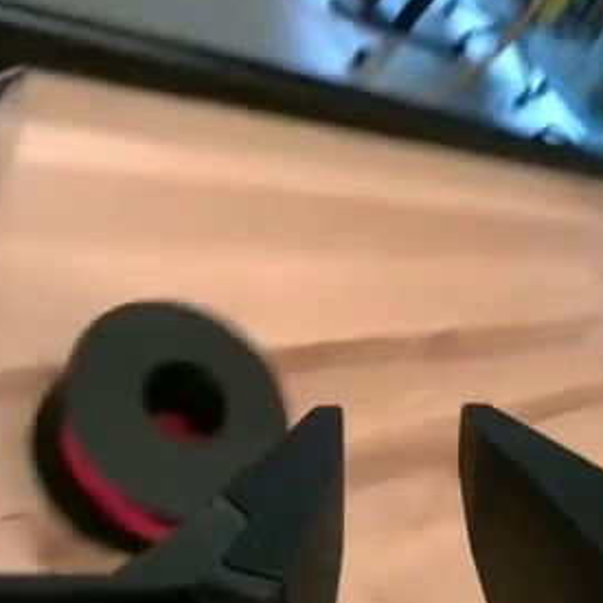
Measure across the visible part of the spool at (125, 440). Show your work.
Physical size ≈ 6.9 cm
Endpoints: (57, 509), (234, 332)
Size in pixels = √((234 − 57)² + (509 − 332)²) = 250 px
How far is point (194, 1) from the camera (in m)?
2.113
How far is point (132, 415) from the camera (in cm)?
17.8
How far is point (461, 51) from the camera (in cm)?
329.4
